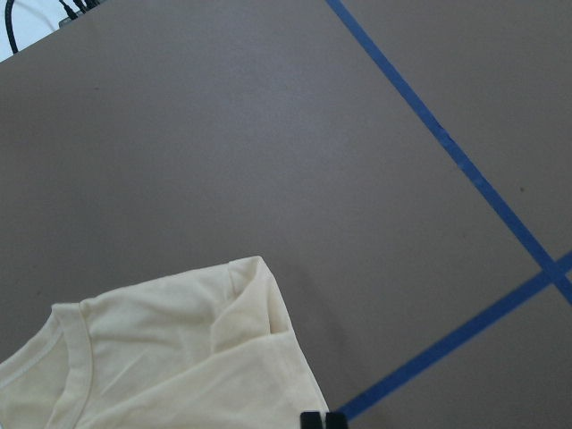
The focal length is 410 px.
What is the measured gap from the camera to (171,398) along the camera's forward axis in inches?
11.10

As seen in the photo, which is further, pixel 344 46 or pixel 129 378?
pixel 344 46

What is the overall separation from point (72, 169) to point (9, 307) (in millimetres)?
117

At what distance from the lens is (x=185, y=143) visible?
338mm

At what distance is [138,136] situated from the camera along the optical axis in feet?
1.130

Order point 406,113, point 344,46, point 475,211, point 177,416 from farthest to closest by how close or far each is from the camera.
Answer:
point 344,46 → point 406,113 → point 475,211 → point 177,416

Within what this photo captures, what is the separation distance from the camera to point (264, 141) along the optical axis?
332mm

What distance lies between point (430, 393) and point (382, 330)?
49 mm

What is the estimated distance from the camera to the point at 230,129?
13.30 inches

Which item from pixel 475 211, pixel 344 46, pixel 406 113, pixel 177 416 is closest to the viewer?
pixel 177 416

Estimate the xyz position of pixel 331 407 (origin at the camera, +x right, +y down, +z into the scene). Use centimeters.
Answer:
(2.9, 12.9, 27.5)

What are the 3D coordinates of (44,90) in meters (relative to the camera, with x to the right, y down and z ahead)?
(-0.216, -0.109, 0.366)

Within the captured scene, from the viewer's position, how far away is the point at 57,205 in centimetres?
33.4

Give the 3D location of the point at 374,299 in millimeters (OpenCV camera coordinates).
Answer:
(62, 61, 290)

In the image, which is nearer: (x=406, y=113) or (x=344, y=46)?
(x=406, y=113)

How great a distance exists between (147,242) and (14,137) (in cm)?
16.0

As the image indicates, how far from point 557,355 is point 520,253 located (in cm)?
6.9

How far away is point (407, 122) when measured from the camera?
0.324 meters

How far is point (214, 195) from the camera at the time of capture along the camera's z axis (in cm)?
32.4

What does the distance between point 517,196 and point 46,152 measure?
376 mm

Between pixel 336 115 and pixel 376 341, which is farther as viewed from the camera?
pixel 336 115

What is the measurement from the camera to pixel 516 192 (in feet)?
0.986

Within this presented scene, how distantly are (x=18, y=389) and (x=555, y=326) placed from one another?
1.232ft
